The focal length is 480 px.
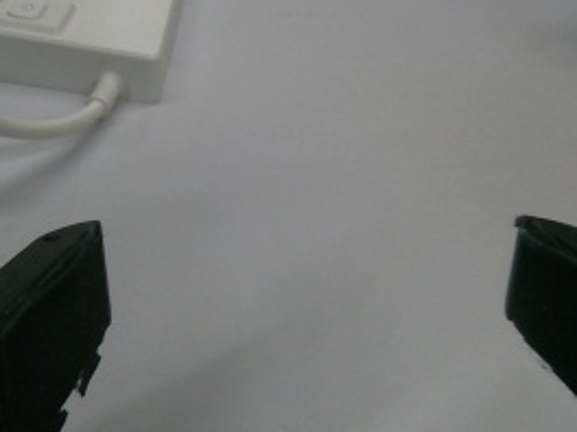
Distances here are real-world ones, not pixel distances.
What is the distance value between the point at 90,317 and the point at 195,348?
0.069 meters

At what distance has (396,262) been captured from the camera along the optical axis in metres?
0.192

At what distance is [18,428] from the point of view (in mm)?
62

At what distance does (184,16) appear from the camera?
0.290 metres

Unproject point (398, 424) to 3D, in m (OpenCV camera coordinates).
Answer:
(0.033, 0.064, 0.147)

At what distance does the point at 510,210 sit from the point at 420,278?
7.4 cm

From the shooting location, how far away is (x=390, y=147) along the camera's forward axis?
0.245 meters

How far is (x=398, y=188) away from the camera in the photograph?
0.735ft

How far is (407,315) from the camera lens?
17.6 cm

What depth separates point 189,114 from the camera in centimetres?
22.6

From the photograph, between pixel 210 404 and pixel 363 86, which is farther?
pixel 363 86

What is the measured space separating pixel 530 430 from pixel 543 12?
0.415 metres

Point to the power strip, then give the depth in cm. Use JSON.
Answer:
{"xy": [79, 7], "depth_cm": 21.7}

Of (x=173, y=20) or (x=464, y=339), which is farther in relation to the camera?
(x=173, y=20)

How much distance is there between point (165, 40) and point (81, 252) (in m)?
0.168

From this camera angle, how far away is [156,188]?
7.42 inches

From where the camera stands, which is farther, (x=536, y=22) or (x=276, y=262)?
(x=536, y=22)

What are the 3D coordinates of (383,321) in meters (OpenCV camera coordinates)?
(0.033, 0.038, 0.171)
